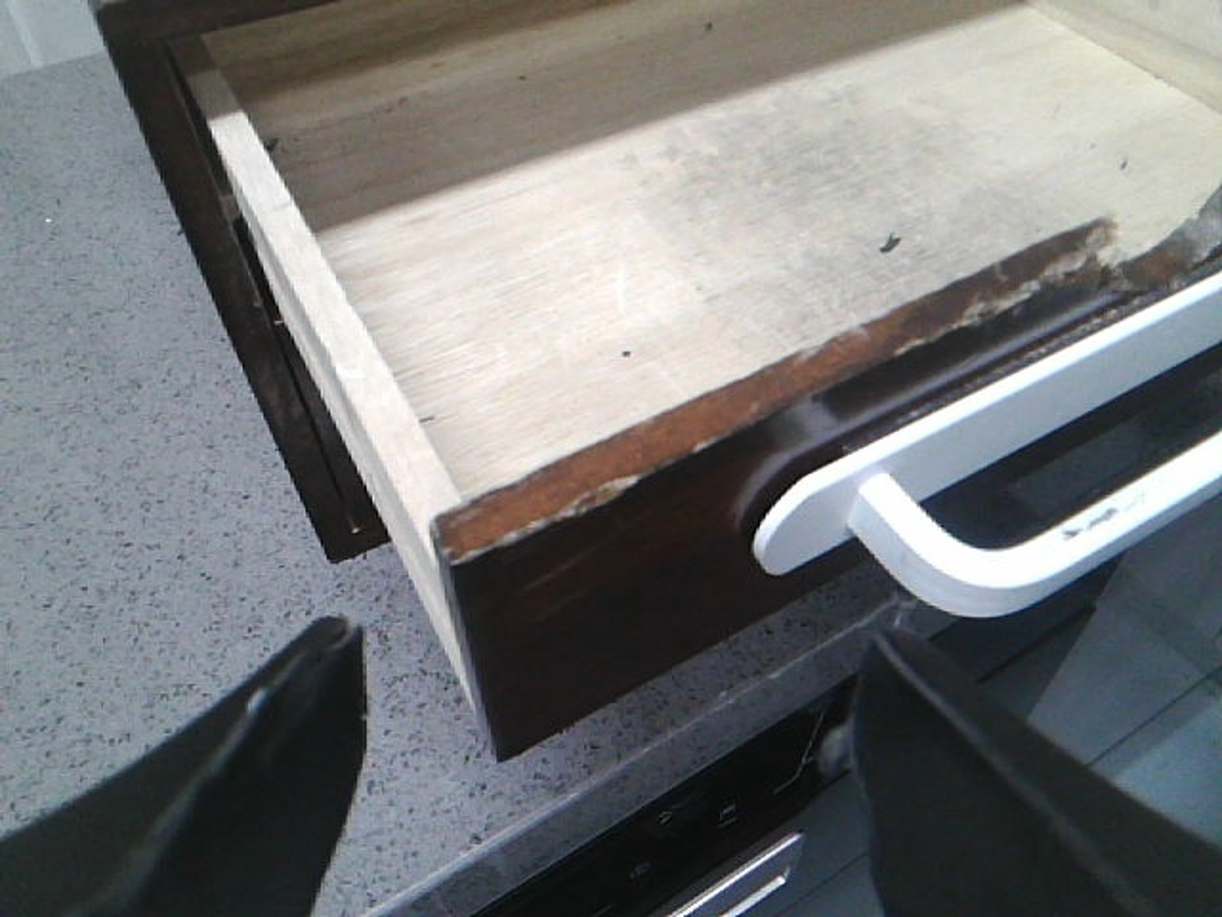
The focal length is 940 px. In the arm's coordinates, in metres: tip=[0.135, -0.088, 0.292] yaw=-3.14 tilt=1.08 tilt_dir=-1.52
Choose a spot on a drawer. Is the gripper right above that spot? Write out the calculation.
Drawer: at (631, 575)
Going straight down, the gripper lands at: (630, 892)
Error right in the image: about 0.002 m
Error up in the image: about 0.035 m
Image right, in the arm's axes = (cos(yaw), sin(yaw)) = (cos(-3.14), sin(-3.14)) = (-1.000, -0.002)
Image up, in the arm's axes = (-sin(yaw), cos(yaw)) = (0.002, -1.000)
Move = error right * image right + error up * image up = 0.002 * (-1.000, -0.002) + 0.035 * (0.002, -1.000) = (-0.002, -0.035) m
New position = tip + move = (0.135, -0.088) + (-0.002, -0.035) = (0.133, -0.123) m
Distance to move = sqrt((-0.002)^2 + (-0.035)^2) = 0.035 m
Lined up (within 0.02 m)? 0.035 >= 0.02, so no
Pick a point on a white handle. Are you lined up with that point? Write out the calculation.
White handle: at (1005, 572)
Going straight down, the gripper lands at: (630, 892)
Error right in the image: about 0.066 m
Error up in the image: about 0.037 m
Image right, in the arm's axes = (cos(yaw), sin(yaw)) = (cos(-3.14), sin(-3.14)) = (-1.000, -0.002)
Image up, in the arm's axes = (-sin(yaw), cos(yaw)) = (0.002, -1.000)
Move = error right * image right + error up * image up = 0.066 * (-1.000, -0.002) + 0.037 * (0.002, -1.000) = (-0.066, -0.037) m
New position = tip + move = (0.135, -0.088) + (-0.066, -0.037) = (0.069, -0.125) m
Distance to move = sqrt((-0.066)^2 + (-0.037)^2) = 0.076 m
Lined up (within 0.02 m)? 0.076 >= 0.02, so no
